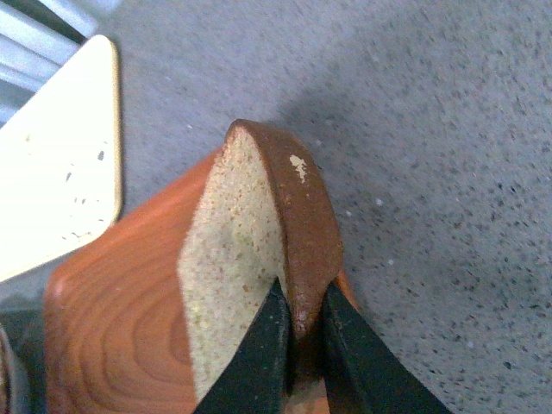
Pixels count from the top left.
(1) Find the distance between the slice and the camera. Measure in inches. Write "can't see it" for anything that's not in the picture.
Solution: roughly 4.8 inches
